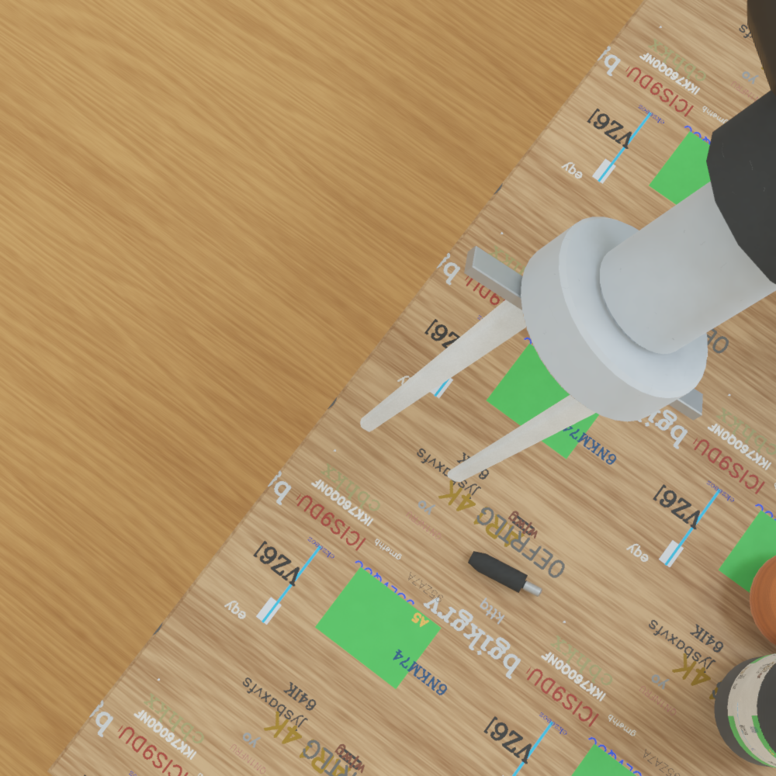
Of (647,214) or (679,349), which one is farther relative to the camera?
(647,214)

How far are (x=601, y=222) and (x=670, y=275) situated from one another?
0.190 feet

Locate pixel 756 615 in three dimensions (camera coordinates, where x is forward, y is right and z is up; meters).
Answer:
(0.867, 0.199, -0.123)

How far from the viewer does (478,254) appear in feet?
2.06

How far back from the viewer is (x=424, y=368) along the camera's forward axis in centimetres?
68.6

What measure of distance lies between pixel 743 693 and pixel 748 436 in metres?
0.17

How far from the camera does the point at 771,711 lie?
29.59 inches

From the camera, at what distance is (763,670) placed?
31.29 inches

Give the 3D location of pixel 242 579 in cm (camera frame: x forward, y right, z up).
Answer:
(91.0, -8.2, -10.8)

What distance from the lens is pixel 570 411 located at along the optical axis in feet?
2.26

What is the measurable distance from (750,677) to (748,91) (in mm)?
358

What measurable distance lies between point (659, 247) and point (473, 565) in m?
0.34

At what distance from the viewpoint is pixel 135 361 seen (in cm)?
163.1

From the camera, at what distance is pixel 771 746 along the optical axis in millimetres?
770

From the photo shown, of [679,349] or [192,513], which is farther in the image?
[192,513]

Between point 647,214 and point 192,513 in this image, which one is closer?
point 647,214

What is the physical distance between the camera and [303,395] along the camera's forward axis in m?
1.62
